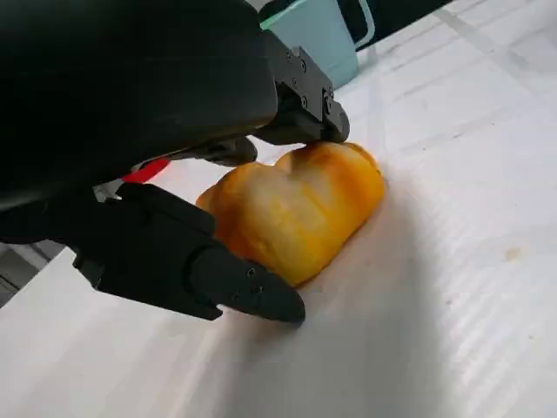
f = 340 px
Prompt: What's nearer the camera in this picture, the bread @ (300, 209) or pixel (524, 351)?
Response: That's pixel (524, 351).

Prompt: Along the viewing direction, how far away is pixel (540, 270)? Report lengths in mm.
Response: The depth is 98 millimetres.

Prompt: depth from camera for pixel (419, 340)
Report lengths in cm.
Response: 10.0 centimetres from the camera.

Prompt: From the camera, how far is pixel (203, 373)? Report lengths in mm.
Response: Roughly 138 millimetres from the viewpoint.

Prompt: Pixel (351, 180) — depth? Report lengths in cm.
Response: I'd say 14.1 centimetres.

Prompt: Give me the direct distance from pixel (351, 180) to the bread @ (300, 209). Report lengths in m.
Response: 0.024 metres or so.

